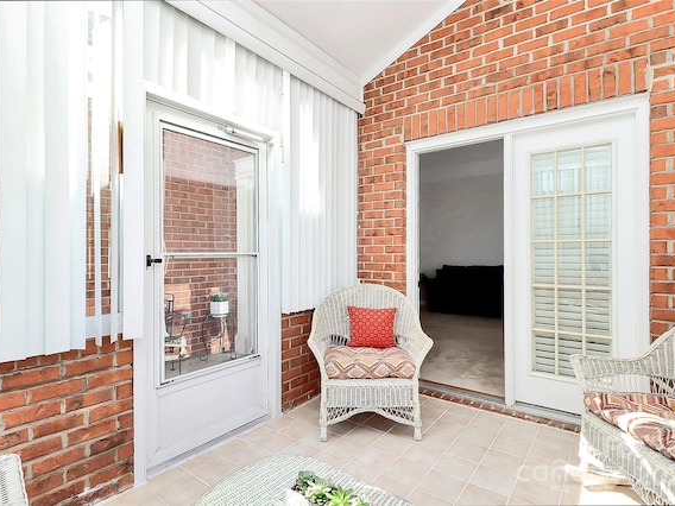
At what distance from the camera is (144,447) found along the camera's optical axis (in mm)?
2039

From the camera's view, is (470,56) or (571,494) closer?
(571,494)

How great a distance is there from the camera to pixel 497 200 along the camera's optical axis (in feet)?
21.8

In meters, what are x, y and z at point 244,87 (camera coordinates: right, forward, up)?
(-0.63, 2.53, 1.12)

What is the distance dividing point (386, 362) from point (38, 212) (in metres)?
2.02

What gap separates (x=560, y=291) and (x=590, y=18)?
1.88 metres

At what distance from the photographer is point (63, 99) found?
5.48 feet

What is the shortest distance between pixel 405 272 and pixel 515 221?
3.28 ft

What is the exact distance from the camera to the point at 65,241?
169 cm

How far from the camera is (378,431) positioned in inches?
99.6

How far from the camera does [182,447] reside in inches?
87.9

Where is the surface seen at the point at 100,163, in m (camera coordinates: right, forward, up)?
(-1.14, 1.81, 0.43)

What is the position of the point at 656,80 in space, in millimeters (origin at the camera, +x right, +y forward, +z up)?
(1950, 2218, 1056)

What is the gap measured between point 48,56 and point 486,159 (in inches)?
244

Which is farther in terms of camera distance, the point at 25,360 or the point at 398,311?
the point at 398,311

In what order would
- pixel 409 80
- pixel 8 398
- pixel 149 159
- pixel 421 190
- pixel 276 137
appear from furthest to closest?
1. pixel 421 190
2. pixel 409 80
3. pixel 276 137
4. pixel 149 159
5. pixel 8 398

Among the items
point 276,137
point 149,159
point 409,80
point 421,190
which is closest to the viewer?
point 149,159

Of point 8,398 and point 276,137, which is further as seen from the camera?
point 276,137

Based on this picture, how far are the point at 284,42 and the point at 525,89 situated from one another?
180cm

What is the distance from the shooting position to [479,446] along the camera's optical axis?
2312 mm

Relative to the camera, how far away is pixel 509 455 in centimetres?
219

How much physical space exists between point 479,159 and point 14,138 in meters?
6.35

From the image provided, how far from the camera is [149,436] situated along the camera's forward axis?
6.82 feet
